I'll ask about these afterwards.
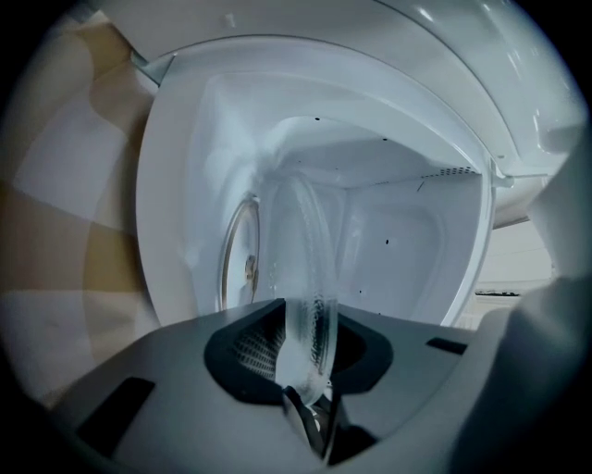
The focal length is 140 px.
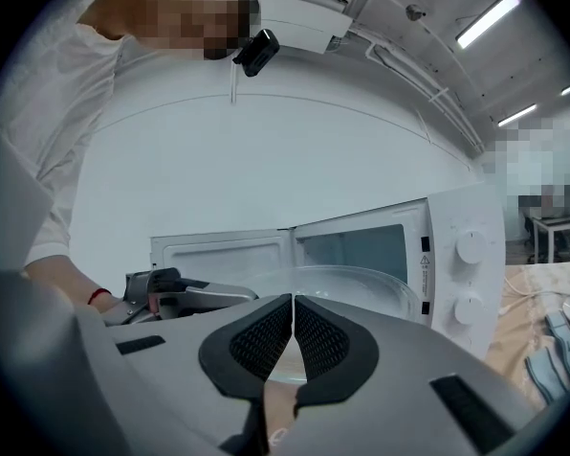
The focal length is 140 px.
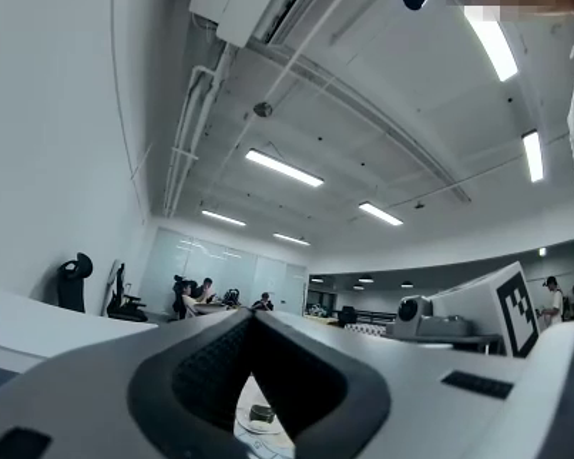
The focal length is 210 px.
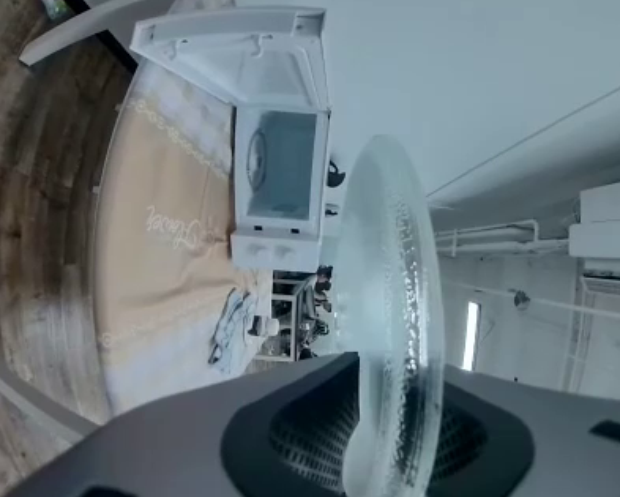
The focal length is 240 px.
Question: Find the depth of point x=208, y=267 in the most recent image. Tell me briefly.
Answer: 0.564 metres from the camera.

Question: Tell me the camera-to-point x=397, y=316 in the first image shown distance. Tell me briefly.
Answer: Maybe 0.142 metres.

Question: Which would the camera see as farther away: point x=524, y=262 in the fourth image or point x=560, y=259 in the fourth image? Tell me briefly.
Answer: Point x=524, y=262 in the fourth image.

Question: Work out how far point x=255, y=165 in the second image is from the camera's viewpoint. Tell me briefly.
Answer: Approximately 0.855 metres.

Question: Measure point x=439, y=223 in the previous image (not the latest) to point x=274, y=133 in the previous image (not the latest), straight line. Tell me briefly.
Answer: Around 4.278 metres.

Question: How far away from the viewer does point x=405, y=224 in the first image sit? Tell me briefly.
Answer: Close to 0.147 metres.

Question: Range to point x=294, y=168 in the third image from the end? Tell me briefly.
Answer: Roughly 0.900 metres from the viewpoint.

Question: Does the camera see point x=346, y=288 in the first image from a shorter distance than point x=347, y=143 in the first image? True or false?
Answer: false

